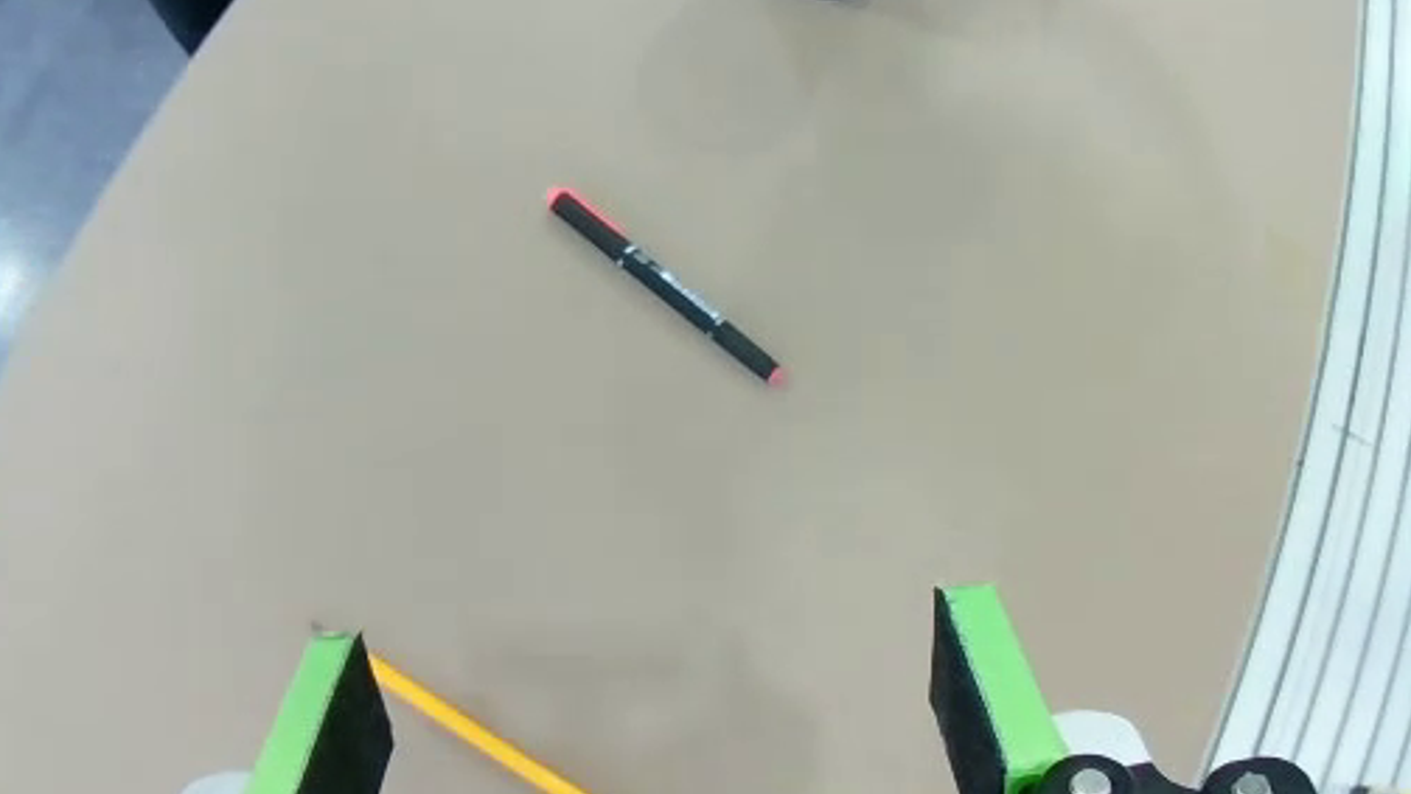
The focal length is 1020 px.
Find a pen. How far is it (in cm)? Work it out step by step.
Pixel: (565, 200)
Endpoints: (551, 191), (782, 383)
Span in pixels = √((782 − 551)² + (383 − 191)²) = 300 px
Physical span ≈ 13.7 cm
Depth = focal length × physical span ÷ span in pixels = 1020 × 13.7 ÷ 300 = 46.6 cm
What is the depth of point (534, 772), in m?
0.390
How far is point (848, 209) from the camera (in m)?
0.467
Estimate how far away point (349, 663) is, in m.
0.134
